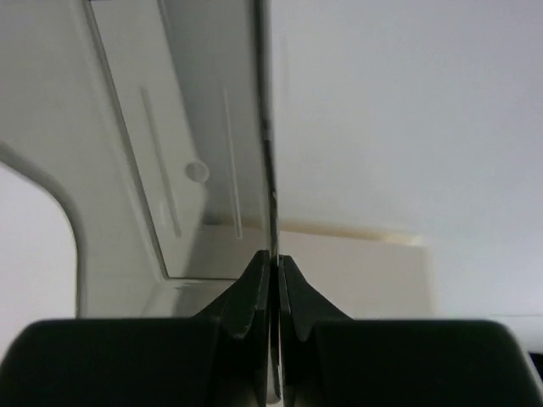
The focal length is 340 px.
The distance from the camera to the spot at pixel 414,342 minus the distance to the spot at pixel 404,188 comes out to -0.677m.
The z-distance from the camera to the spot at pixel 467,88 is 0.498m.
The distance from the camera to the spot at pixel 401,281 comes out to 0.815m.
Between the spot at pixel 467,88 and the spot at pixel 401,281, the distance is 0.480m.
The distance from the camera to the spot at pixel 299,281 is 0.100m.
